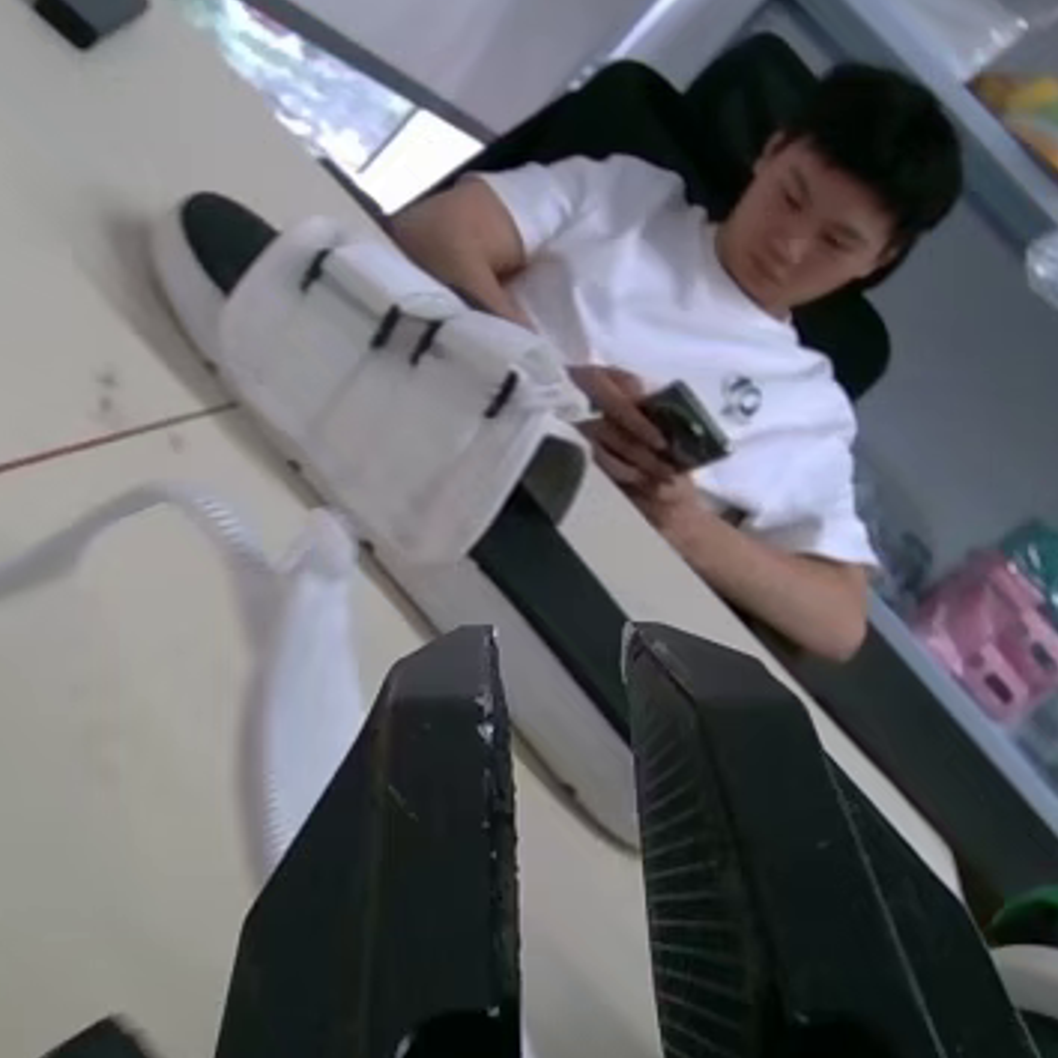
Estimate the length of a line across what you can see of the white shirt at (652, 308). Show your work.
Real size: about 53.3 cm
Edge pixels: (537, 168), (862, 563)
Size in pixels = sqrt((862 - 537)^2 + (563 - 168)^2) = 512 px
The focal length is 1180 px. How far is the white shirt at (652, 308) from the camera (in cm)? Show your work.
Depth = focal length * real size / size in pixels = 1180 * 53.3 / 512 = 122.8 cm
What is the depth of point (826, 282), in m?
1.213
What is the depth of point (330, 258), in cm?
35.1
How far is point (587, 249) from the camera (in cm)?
118.0
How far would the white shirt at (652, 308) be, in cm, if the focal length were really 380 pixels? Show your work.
Depth = focal length * real size / size in pixels = 380 * 53.3 / 512 = 39.6 cm
